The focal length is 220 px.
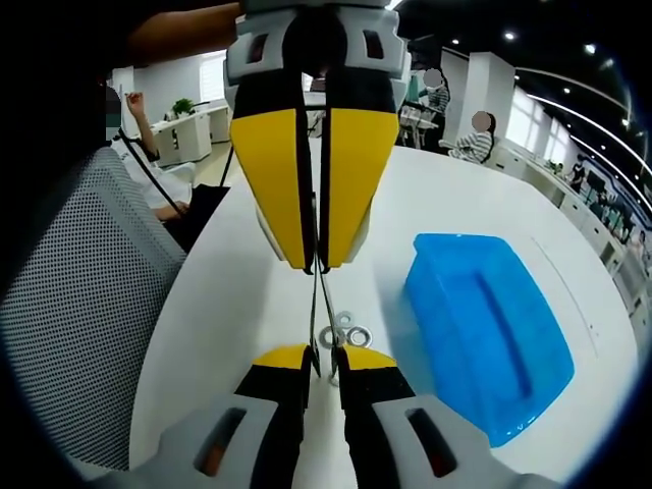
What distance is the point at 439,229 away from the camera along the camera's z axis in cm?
26.9

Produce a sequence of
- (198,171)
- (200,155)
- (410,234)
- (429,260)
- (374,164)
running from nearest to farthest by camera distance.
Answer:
(374,164), (429,260), (410,234), (198,171), (200,155)

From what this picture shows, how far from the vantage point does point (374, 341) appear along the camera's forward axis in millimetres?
151

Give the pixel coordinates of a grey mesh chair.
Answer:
(71, 307)

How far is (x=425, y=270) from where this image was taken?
152mm

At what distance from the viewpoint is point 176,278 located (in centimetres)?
17.8

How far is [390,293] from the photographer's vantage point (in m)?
0.186

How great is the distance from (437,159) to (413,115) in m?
1.602

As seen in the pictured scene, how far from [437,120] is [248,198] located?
2377 mm

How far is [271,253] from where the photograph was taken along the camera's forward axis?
216 mm

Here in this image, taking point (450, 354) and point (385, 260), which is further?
point (385, 260)

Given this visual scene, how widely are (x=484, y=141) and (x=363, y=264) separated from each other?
1.990 metres

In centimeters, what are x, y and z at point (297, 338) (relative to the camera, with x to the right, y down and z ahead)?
(-2.2, 6.6, 14.9)

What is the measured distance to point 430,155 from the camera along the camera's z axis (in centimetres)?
58.8

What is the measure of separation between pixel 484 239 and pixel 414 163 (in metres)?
0.383

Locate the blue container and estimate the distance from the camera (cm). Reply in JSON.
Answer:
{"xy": [437, 295], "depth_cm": 13.4}

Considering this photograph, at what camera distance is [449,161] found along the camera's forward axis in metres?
0.576

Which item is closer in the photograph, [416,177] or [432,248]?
[432,248]

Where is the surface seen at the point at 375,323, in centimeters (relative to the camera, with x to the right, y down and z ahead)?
(3.9, 6.0, 16.3)
